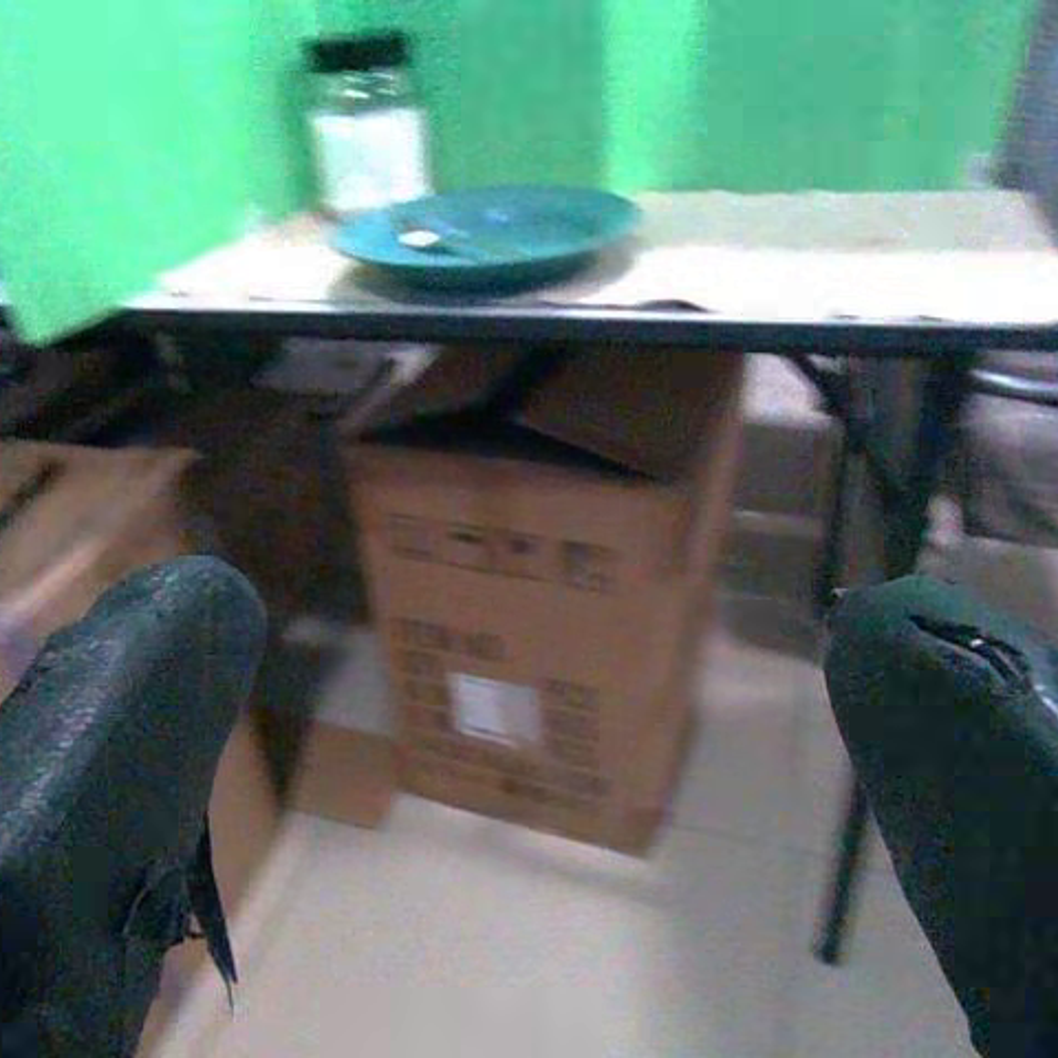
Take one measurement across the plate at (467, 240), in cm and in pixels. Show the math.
Real size ≈ 21.4 cm
Edge pixels: (333, 246), (629, 233)
Size in the image = √((629 − 333)² + (246 − 233)²) = 296 px
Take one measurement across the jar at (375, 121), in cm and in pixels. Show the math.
Real size ≈ 10.1 cm
Edge pixels: (312, 128), (424, 117)
Size in the image = √((424 − 312)² + (128 − 117)²) = 113 px
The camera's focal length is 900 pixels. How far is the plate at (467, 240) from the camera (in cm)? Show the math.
Depth = focal length × real size ÷ size in the image = 900 × 21.4 ÷ 296 = 65.1 cm
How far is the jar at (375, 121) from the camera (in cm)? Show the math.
Depth = focal length × real size ÷ size in the image = 900 × 10.1 ÷ 113 = 80.4 cm
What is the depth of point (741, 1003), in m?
0.839
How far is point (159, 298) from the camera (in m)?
0.675
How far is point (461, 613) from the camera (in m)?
0.898
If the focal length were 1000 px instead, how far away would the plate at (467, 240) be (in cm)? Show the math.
Depth = focal length × real size ÷ size in the image = 1000 × 21.4 ÷ 296 = 72.3 cm
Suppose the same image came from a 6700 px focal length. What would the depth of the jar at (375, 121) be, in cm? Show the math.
Depth = focal length × real size ÷ size in the image = 6700 × 10.1 ÷ 113 = 598.8 cm
